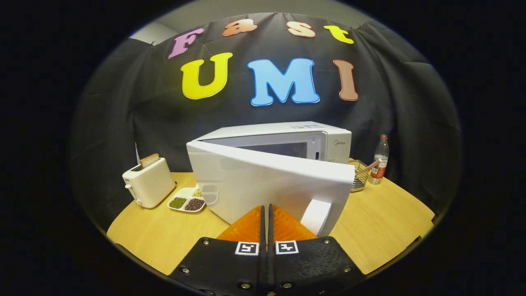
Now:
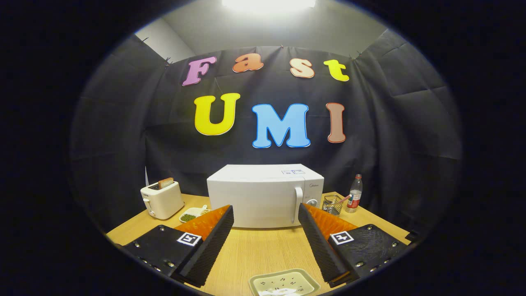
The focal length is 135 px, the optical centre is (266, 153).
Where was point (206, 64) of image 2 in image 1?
[193, 35]
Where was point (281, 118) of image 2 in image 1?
[283, 72]
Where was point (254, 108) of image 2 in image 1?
[249, 64]
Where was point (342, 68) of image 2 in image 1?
[345, 33]
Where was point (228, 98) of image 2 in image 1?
[218, 58]
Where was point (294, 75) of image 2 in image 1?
[293, 33]
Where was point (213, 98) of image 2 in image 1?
[201, 61]
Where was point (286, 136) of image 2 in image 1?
[290, 91]
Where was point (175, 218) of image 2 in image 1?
[164, 204]
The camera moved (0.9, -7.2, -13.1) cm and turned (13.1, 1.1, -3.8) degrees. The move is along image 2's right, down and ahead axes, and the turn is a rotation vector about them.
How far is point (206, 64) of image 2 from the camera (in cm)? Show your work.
Same point in image 1: (193, 35)
Lens distortion: too large to triangulate
Depth by eye ≈ 74.7 cm
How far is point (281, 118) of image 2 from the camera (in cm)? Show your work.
Same point in image 1: (283, 72)
Lens distortion: too large to triangulate
Depth by eye ≈ 77.1 cm
